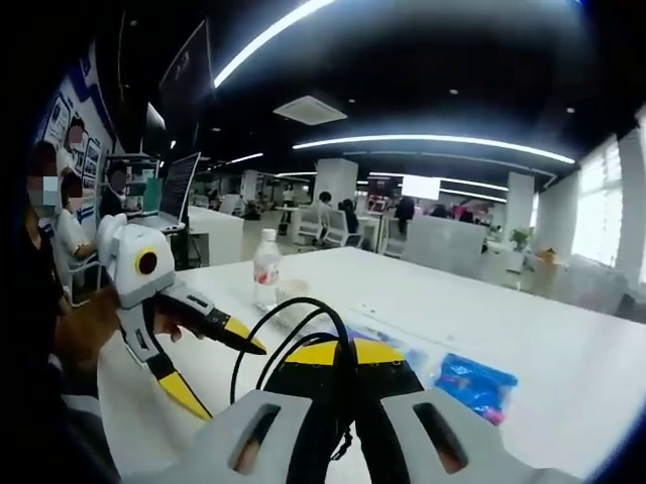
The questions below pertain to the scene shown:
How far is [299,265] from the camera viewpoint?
787 millimetres

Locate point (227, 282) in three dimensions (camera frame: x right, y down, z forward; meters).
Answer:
(-0.321, 0.103, 0.536)

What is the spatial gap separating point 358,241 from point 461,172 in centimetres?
330.7

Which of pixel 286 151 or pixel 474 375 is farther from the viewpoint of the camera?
pixel 286 151

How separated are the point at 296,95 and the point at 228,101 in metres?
1.27

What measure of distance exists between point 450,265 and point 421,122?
10.322ft

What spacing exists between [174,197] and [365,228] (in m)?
3.42

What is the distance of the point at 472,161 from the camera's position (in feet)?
14.03

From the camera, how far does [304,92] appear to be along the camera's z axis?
2.61m

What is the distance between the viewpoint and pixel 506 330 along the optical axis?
1.343 ft

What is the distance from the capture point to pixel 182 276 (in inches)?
19.87

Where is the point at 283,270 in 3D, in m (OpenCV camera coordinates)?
(-0.200, 0.084, 0.708)

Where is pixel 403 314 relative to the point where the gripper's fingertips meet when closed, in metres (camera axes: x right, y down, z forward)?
(0.140, 0.113, 0.371)

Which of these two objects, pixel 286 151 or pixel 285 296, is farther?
pixel 286 151

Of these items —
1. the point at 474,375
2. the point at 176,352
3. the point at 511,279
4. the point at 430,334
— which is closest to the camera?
the point at 474,375

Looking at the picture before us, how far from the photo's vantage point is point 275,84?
235.9 centimetres

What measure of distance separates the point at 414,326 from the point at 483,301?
0.35 meters

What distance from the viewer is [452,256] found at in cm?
104.2

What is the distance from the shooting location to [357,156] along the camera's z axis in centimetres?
482.6

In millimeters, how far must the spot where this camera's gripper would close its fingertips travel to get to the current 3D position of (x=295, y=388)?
71

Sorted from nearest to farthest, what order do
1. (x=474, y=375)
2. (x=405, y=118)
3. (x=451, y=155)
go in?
(x=474, y=375)
(x=405, y=118)
(x=451, y=155)

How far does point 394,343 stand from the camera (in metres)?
0.36

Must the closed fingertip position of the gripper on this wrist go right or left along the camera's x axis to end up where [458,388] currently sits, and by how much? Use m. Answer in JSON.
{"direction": "right", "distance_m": 0.146}

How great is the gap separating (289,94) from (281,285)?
341.9 cm

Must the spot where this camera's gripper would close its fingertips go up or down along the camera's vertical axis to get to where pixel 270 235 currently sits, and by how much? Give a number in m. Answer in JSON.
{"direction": "up", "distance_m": 0.077}

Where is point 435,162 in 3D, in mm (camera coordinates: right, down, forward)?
(2216, -1981, 4492)

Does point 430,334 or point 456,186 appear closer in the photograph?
point 430,334
